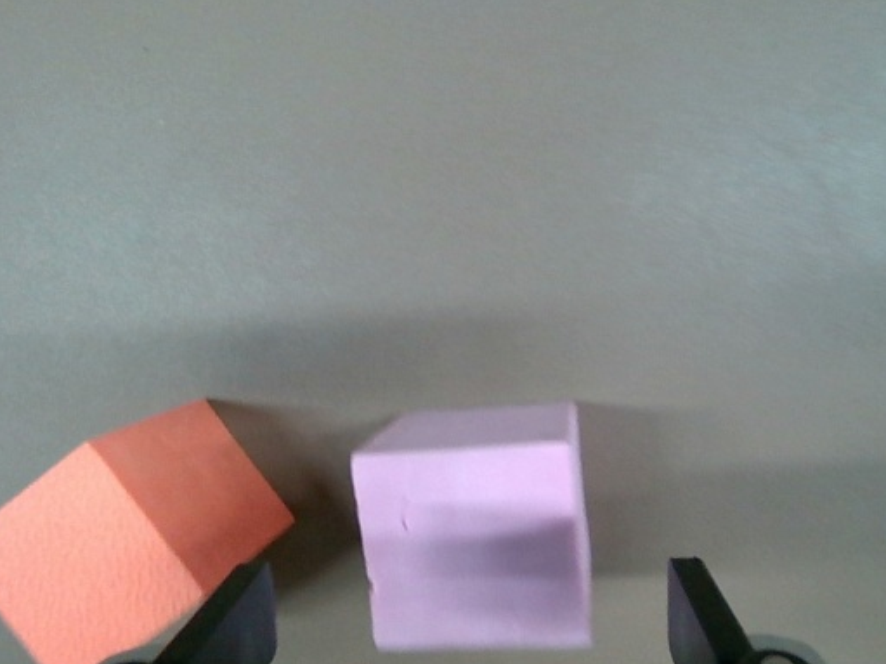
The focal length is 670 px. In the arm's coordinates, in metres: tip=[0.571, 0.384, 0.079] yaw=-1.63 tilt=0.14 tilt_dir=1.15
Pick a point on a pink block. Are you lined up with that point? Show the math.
Pink block: at (474, 540)
Where the gripper would land: (490, 529)
Error right in the image ≈ -0.005 m
Error up in the image ≈ -0.003 m
Image right, in the arm's axes = (cos(yaw), sin(yaw)) = (cos(-1.63), sin(-1.63)) = (-0.059, -0.998)
Image up, in the arm's axes = (-sin(yaw), cos(yaw)) = (0.998, -0.059)
Move = error right × image right + error up × image up = -0.005 × (-0.059, -0.998) + (-0.003) × (0.998, -0.059) = (-0.003, 0.005) m
Target = tip + move = (0.571, 0.384) + (-0.003, 0.005) = (0.568, 0.389) m
Length of the move = √((-0.003)² + 0.005²) = 0.006 m
Lined up (within 0.02 m)? 0.006 < 0.02, so yes
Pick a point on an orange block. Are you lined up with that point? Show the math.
Orange block: at (125, 550)
Where the gripper would land: (490, 529)
Error right in the image ≈ -0.108 m
Error up in the image ≈ -0.007 m
Image right, in the arm's axes = (cos(yaw), sin(yaw)) = (cos(-1.63), sin(-1.63)) = (-0.059, -0.998)
Image up, in the arm's axes = (-sin(yaw), cos(yaw)) = (0.998, -0.059)
Move = error right × image right + error up × image up = -0.108 × (-0.059, -0.998) + (-0.007) × (0.998, -0.059) = (-0.001, 0.108) m
Target = tip + move = (0.571, 0.384) + (-0.001, 0.108) = (0.570, 0.492) m
Length of the move = √((-0.001)² + 0.108²) = 0.108 m
Lined up (within 0.02 m)? 0.108 ≥ 0.02, so no
